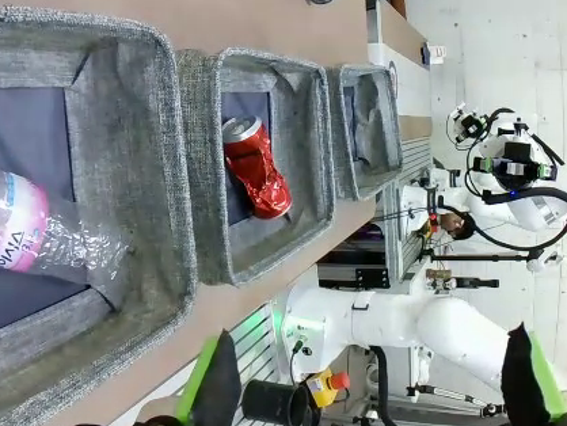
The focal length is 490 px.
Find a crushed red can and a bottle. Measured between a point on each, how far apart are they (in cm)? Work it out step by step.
Crushed red can: pixel (247, 149), depth ≈ 53.3 cm
Bottle: pixel (3, 221), depth ≈ 24.0 cm
Gap in the image plane ≈ 12.1 cm
Depth gap = 53.3 − 24.0 = 29.3 cm
Straight-line distance = √(gap in the image plane² + depth gap²) = √(12.1² + 29.3²) = 31.7 cm
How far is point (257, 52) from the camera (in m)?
0.453
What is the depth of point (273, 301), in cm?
96.9
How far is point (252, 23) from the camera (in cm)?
60.4
